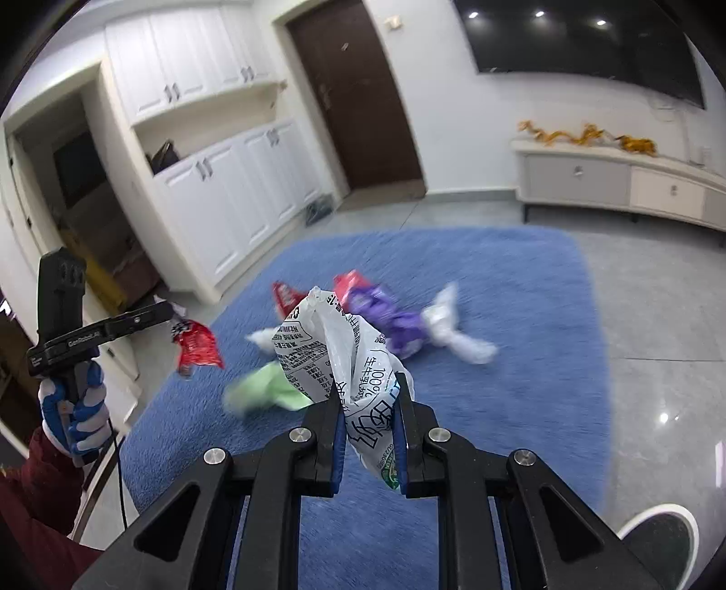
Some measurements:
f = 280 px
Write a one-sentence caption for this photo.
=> A gripper holds a crumpled printed wrapper above a blue surface scattered with colorful wrappers in a living room.
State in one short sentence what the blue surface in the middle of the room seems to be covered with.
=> It seems to be covered with soft fabric.
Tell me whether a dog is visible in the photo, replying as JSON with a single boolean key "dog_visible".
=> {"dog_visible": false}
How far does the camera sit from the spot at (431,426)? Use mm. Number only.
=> 88
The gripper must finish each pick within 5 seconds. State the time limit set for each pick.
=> 5 seconds
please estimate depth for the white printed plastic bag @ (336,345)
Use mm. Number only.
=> 110
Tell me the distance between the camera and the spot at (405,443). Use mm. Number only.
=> 79
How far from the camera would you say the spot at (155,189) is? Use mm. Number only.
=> 1189
